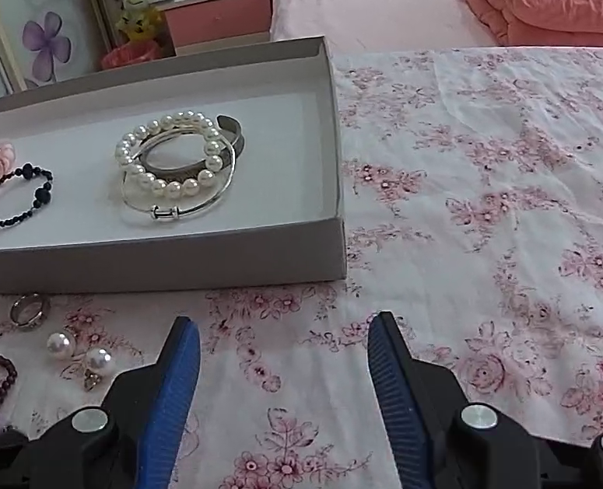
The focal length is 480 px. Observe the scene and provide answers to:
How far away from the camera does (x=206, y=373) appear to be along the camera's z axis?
0.18 m

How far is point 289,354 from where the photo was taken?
0.18m

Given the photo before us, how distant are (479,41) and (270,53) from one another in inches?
37.91

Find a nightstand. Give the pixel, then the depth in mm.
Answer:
[216, 9], 1729 mm

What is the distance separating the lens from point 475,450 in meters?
0.07

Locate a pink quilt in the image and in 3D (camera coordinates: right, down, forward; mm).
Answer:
(597, 1), at (681, -530, 831)

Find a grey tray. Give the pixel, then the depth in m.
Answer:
[99, 266], 0.198 m

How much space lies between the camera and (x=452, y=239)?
0.701 ft

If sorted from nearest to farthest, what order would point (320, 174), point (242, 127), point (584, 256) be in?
point (584, 256)
point (320, 174)
point (242, 127)

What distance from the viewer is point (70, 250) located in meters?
0.19

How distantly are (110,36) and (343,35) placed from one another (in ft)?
4.78

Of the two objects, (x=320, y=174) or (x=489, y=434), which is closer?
(x=489, y=434)

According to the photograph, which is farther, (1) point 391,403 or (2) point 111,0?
(2) point 111,0

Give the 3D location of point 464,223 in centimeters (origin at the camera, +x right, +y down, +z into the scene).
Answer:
(7.8, -0.9, 22.0)

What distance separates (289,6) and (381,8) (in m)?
0.32

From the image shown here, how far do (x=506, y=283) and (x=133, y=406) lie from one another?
0.516ft

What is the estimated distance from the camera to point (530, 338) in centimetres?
16.9

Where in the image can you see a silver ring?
(31,310)

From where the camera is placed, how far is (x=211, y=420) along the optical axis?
165mm

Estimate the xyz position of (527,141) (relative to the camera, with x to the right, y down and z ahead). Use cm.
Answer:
(13.5, -5.9, 26.0)

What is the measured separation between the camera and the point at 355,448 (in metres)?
0.15
